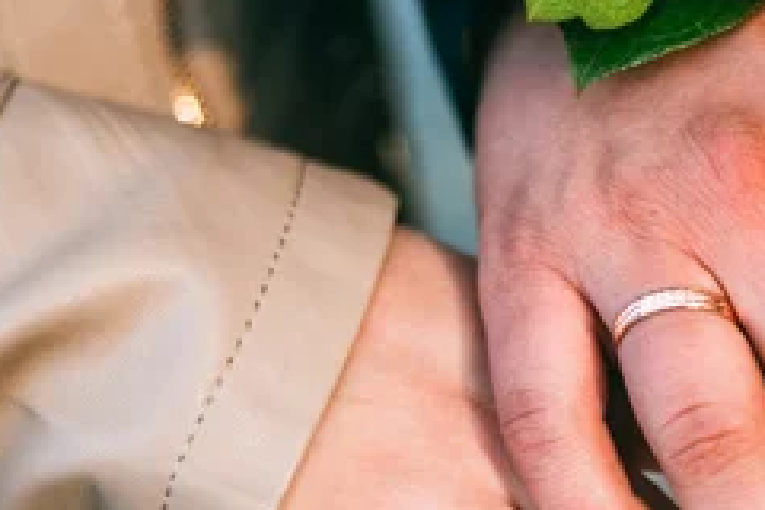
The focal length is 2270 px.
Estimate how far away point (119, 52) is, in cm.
48.3
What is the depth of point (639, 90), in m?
0.445
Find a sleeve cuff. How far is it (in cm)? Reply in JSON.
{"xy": [272, 380], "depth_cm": 43.6}
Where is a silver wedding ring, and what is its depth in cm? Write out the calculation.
Location: (670, 310)
Edges: (613, 323), (728, 298)
Size in the image = sqrt((728 - 613)^2 + (323 - 298)^2) = 118 px
Physical size ≈ 2.2 cm
Depth = focal length * physical size / size in the image = 2270 * 2.2 / 118 = 42.3 cm
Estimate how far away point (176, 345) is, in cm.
43.4
